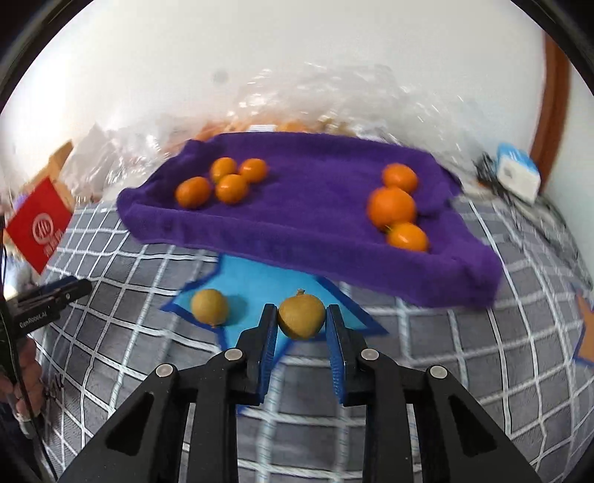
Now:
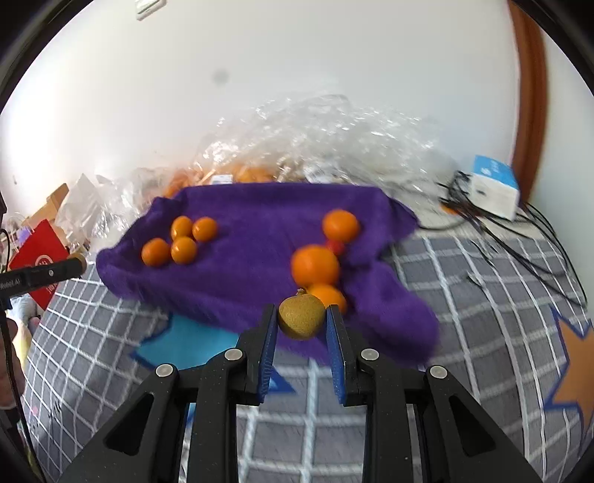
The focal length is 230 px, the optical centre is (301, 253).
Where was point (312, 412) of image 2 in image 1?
[406, 353]
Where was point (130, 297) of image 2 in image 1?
[161, 240]
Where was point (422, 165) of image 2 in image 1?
[457, 141]
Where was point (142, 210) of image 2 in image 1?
[170, 153]
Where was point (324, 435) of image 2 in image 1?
hidden
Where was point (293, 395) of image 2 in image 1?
[386, 335]
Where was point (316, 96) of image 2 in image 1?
[361, 63]
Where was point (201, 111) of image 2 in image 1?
[238, 64]
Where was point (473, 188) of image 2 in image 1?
[502, 168]
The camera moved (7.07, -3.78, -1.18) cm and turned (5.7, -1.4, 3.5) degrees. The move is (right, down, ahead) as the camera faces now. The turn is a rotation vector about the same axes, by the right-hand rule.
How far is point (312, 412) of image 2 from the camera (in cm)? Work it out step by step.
In image 1: (406, 353)
Lens distortion: too large to triangulate
Depth by eye ≈ 13.4 cm
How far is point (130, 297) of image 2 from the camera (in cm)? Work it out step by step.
In image 1: (161, 240)
Lens distortion: too large to triangulate
Depth by eye ≈ 22.3 cm
